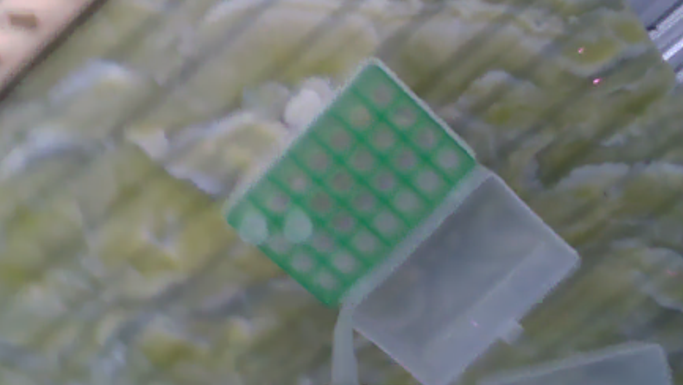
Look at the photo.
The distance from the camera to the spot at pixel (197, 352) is 57 cm.
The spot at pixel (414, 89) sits 52 cm from the camera.
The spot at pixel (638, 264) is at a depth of 57 cm.
